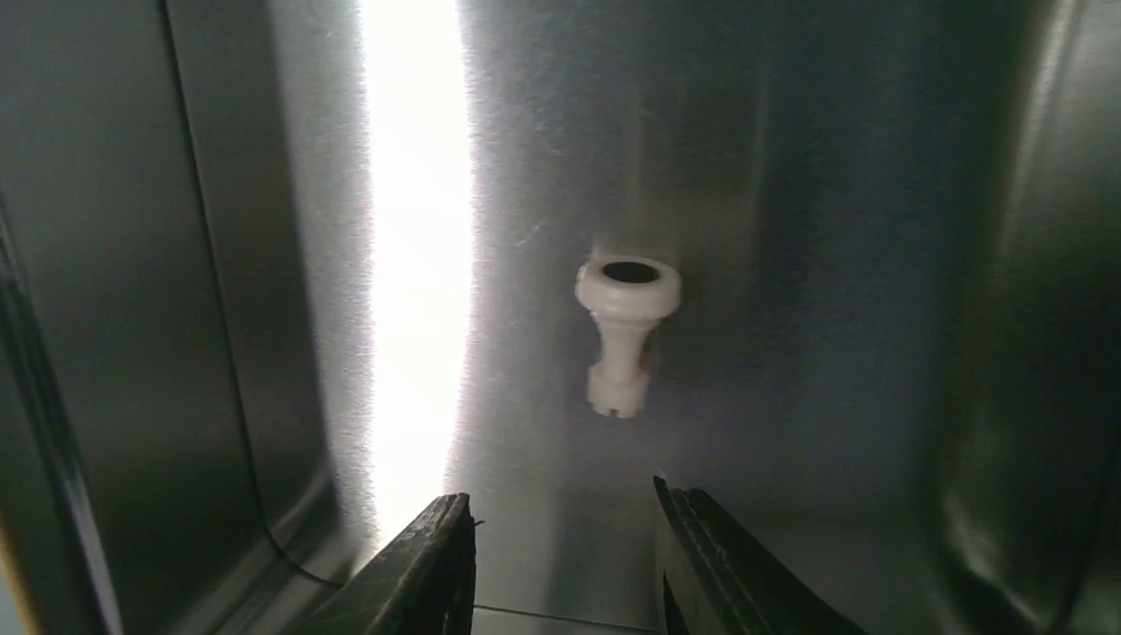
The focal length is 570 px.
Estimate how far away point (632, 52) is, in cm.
9.8
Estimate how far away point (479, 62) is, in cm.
10.2
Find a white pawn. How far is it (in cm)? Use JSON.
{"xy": [628, 285], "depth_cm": 9.8}
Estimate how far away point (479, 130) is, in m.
0.11
